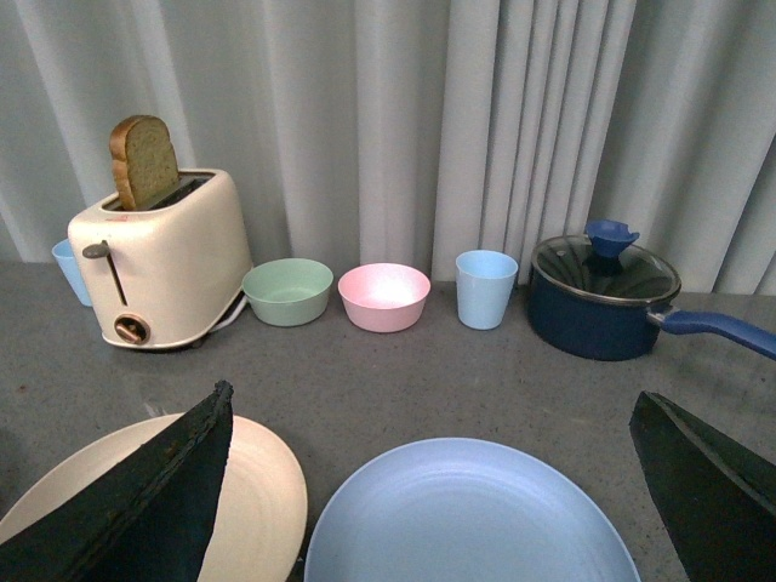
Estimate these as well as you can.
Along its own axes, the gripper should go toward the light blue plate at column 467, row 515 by 5cm to the right and 27cm down.
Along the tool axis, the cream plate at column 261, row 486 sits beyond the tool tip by 19cm.
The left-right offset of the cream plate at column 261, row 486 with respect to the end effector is 11cm to the left.
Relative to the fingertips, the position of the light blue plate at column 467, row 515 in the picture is lower.
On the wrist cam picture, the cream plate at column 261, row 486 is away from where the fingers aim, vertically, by 26cm down.
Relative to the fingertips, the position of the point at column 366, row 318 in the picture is higher.
